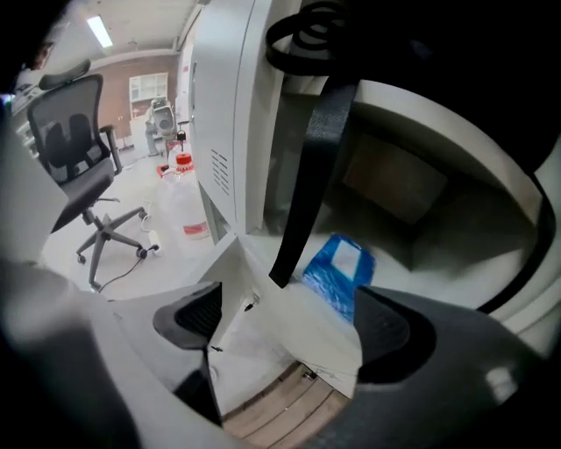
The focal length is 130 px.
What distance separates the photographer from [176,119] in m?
0.85

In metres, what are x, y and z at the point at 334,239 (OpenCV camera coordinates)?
(0.088, 0.030, 0.211)

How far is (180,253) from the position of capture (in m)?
0.65

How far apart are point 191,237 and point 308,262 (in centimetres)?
60.5

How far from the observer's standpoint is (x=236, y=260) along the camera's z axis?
0.27 m

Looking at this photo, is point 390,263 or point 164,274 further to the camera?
point 164,274

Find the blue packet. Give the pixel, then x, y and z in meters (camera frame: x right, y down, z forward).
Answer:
[339,273], at (0.079, 0.070, 0.166)

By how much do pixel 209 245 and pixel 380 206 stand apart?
76.1cm

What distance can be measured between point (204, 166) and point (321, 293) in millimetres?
320

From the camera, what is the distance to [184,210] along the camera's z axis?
1.514ft

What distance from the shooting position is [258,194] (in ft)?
0.54

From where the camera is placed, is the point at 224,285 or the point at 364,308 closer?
the point at 364,308

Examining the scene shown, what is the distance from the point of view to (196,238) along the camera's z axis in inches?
22.71

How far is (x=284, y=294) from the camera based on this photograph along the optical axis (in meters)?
0.18

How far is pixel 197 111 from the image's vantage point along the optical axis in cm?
19.0

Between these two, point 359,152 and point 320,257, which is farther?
point 359,152

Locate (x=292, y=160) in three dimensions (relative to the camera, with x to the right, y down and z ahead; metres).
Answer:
(0.017, -0.101, 0.207)

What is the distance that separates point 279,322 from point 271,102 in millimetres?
415
